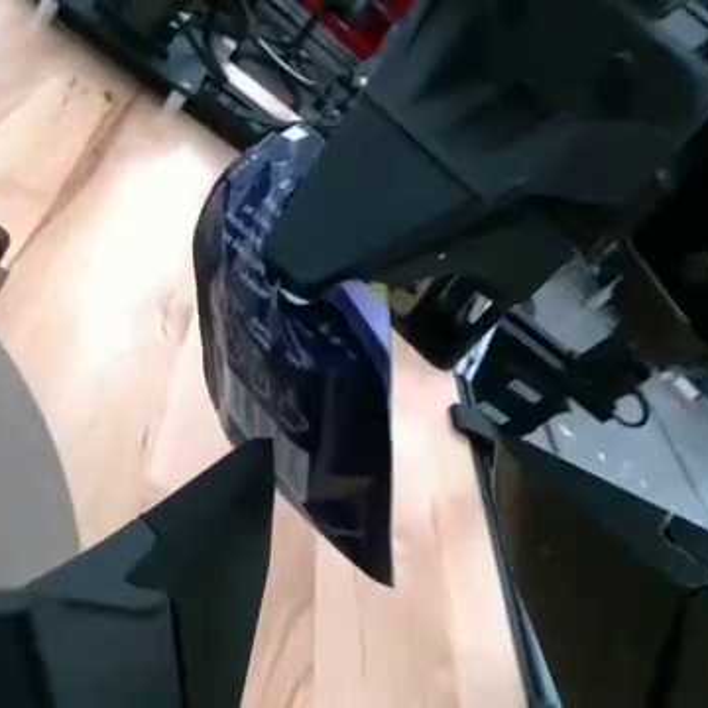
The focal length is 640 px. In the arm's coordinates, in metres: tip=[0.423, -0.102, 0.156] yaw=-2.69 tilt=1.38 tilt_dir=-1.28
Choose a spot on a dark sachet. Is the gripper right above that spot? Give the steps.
Dark sachet: pixel (295, 354)
Where the gripper would land: (378, 478)
Offset right in the image ≈ -0.024 m
Offset up in the image ≈ 0.008 m
Image right, in the arm's axes = (cos(yaw), sin(yaw)) = (cos(-2.69), sin(-2.69)) = (-0.900, -0.436)
Image up, in the arm's axes = (-sin(yaw), cos(yaw)) = (0.436, -0.900)
Move = offset right × image right + offset up × image up = -0.024 × (-0.900, -0.436) + 0.008 × (0.436, -0.900) = (0.025, 0.003) m
Goal = tip + move = (0.423, -0.102) + (0.025, 0.003) = (0.448, -0.099) m
Length of the move = √(0.025² + 0.003²) = 0.025 m
Lined up (within 0.02 m)? 0.025 ≥ 0.02, so no
